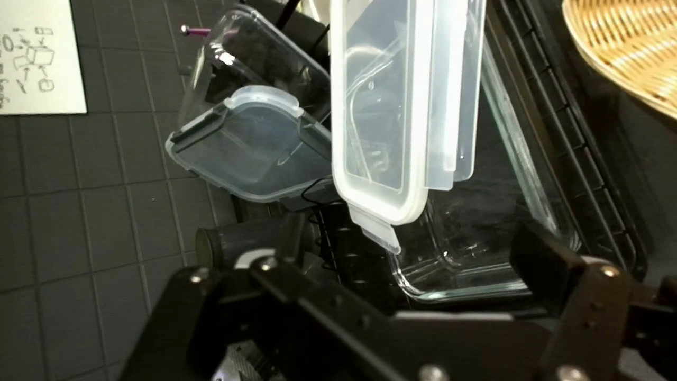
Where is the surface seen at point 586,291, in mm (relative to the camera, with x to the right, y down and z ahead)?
(63, 26, 98)

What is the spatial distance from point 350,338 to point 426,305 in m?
0.212

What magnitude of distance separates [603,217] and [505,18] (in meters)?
0.141

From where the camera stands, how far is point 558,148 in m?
0.242

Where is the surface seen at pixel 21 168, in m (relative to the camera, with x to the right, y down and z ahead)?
(-0.351, -0.024, 0.428)

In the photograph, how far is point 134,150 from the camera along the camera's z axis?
49.5 centimetres

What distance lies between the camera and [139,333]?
43.2cm

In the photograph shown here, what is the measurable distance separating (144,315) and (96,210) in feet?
0.437

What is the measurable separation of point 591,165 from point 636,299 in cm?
14.1

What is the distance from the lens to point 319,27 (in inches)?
16.06

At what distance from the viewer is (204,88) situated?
40.1 centimetres

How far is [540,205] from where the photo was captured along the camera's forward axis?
8.04 inches

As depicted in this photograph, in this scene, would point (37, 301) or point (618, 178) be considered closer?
point (618, 178)

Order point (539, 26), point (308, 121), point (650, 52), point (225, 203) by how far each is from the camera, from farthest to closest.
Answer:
point (225, 203) > point (308, 121) > point (539, 26) > point (650, 52)

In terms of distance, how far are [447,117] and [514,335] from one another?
0.472 feet

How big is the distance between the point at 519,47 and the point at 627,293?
0.649 feet

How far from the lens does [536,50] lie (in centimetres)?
24.7

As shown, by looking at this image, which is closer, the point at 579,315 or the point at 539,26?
the point at 579,315

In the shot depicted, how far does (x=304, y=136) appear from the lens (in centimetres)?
37.0

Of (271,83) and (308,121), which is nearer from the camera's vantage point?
(308,121)

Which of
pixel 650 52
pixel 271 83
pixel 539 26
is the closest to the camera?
pixel 650 52

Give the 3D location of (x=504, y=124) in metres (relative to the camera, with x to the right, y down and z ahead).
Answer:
(0.092, -0.037, 0.215)

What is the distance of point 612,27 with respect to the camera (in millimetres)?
220
